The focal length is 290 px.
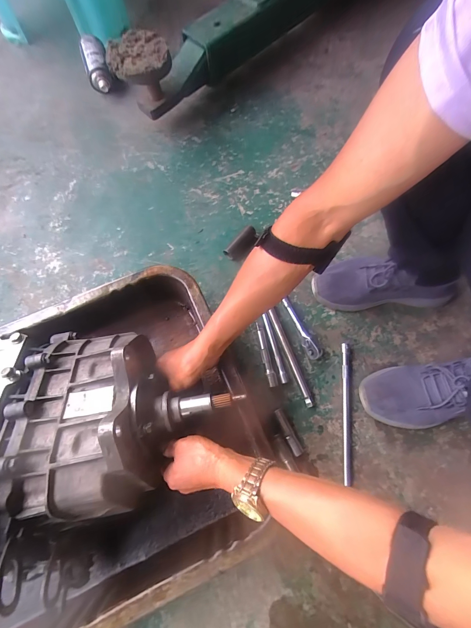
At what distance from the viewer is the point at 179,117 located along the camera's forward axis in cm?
75.7

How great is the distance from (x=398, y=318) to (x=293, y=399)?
266mm

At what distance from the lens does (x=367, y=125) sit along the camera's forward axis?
0.830 feet

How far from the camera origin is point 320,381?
543mm

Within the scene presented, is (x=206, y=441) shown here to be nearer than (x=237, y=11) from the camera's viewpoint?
Yes

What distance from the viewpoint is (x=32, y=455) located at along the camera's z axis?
1.085 feet

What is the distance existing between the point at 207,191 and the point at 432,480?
705mm

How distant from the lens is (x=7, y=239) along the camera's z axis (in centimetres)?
63.2

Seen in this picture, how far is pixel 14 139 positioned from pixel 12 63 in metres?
0.196

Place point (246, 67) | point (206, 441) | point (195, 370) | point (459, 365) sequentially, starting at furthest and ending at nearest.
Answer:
point (246, 67) → point (459, 365) → point (195, 370) → point (206, 441)

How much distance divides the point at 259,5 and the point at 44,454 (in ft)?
3.126

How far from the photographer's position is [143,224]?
2.130 feet

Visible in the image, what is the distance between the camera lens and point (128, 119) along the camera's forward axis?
0.735m

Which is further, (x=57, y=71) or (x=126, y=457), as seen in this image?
(x=57, y=71)

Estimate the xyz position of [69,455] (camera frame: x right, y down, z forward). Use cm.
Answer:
(-18.8, 16.0, 33.2)

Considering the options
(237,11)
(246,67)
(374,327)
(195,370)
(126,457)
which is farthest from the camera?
(246,67)

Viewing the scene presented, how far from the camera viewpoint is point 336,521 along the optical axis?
249mm

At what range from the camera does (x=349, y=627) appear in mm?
427

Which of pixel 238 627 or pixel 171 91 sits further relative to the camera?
pixel 171 91

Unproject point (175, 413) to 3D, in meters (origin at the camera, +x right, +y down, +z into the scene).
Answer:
(-0.083, 0.138, 0.409)

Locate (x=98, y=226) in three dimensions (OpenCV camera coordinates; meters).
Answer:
(-0.300, -0.191, 0.643)

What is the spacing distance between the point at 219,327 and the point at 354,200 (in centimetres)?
21.3

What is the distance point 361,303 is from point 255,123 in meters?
0.531
